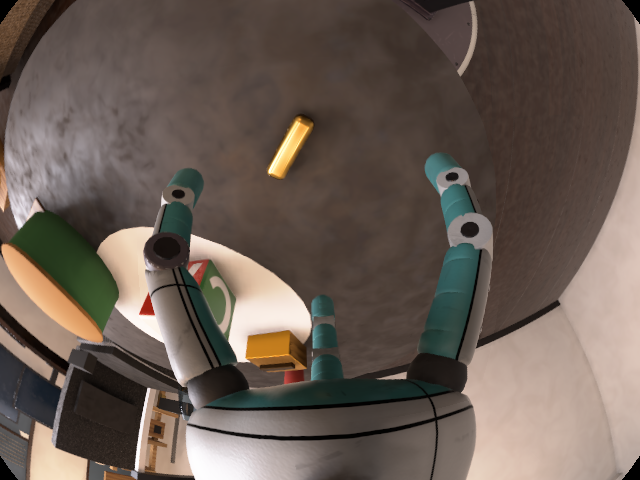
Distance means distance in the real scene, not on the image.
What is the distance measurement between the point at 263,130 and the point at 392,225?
16.8cm

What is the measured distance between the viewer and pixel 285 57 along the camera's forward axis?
13.9 centimetres

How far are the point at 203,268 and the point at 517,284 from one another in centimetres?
214.7

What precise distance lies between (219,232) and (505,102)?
1.032m

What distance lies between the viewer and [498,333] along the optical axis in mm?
2063

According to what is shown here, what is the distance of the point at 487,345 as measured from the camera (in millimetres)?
2045

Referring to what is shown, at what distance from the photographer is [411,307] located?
0.373 meters

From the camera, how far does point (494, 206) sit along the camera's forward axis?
0.239 metres

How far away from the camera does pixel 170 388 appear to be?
34.18 inches

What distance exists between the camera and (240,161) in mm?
195

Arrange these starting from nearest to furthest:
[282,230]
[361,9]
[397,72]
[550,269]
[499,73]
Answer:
[361,9] → [397,72] → [282,230] → [499,73] → [550,269]

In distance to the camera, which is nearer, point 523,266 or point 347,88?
point 347,88

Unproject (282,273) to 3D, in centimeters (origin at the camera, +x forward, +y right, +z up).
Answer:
(29.5, -4.8, -4.3)

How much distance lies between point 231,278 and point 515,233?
1471mm

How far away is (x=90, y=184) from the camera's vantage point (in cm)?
18.3

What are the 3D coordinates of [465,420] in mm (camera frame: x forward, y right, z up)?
(30, 29, -36)

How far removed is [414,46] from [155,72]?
21.9 cm

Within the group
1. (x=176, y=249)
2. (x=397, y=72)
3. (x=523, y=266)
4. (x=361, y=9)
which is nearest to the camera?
(x=176, y=249)

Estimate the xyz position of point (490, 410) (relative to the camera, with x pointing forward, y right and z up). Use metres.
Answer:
(1.505, 1.798, -1.798)

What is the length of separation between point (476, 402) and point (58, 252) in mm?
3043

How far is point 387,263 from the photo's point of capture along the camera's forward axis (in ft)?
0.962

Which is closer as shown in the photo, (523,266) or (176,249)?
(176,249)

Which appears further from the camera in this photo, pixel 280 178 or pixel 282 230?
pixel 282 230
